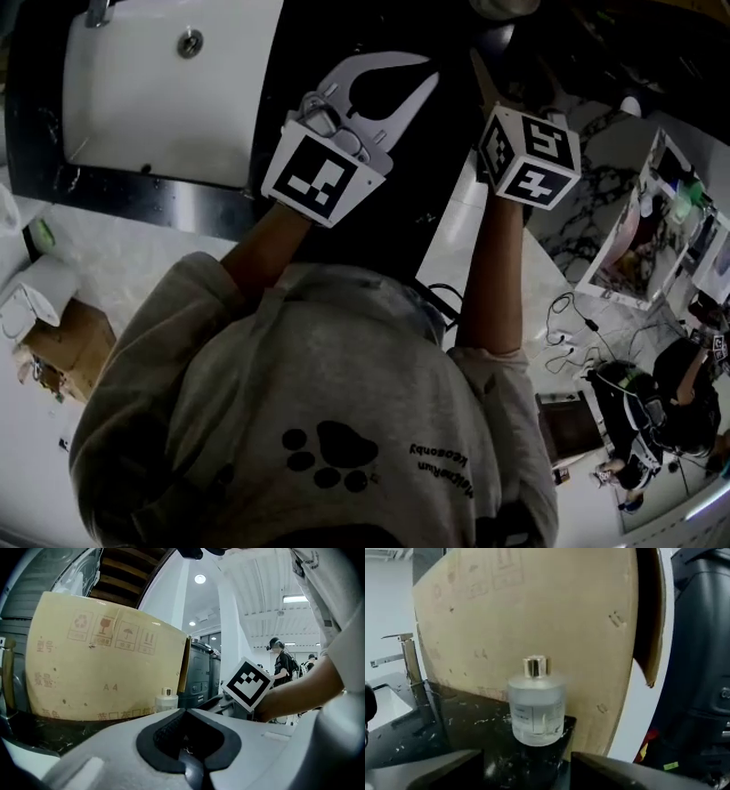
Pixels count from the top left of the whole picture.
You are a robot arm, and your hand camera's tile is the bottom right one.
Question: Estimate the true distance between the tap at pixel (409, 656) and the black sink counter at pixel (471, 730). In cm, please. Reply in plain English.
Answer: Looks like 36.7 centimeters.

Question: Distance of the bottle at pixel (536, 703) from the lens? In cm, please. Reply in plain English.
Answer: About 13.2 centimeters.

Question: Check whether the bottle at pixel (536, 703) measures more than 3 centimeters from side to side.
Answer: yep

Question: Find the depth of the black sink counter at pixel (471, 730). In cm, please. Reply in plain English.
Answer: 18.7 centimeters, roughly.

Question: What depth would a depth sensor at the camera report for the tall cardboard box at pixel (534, 593)? In cm, please. Reply in plain English.
Answer: I'd say 16.1 centimeters.

Question: Compute the depth of the tap at pixel (409, 656) in camera coordinates. In cm, please. Reply in plain English.
Answer: About 34.9 centimeters.

